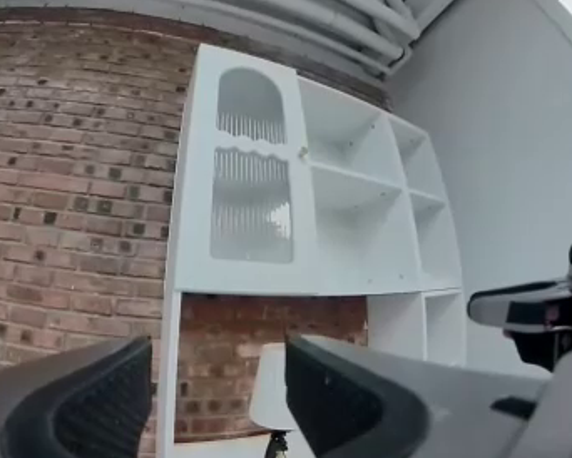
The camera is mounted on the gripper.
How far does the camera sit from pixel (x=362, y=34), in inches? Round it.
About 46 inches.
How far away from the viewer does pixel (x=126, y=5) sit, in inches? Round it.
About 32 inches from the camera.
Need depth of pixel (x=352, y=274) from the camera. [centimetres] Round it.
It's 95 centimetres away.
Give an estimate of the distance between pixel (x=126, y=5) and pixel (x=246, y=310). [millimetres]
1509 millimetres
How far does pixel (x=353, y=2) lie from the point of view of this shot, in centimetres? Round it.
I'd say 97 centimetres.
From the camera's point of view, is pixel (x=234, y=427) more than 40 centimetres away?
Yes.
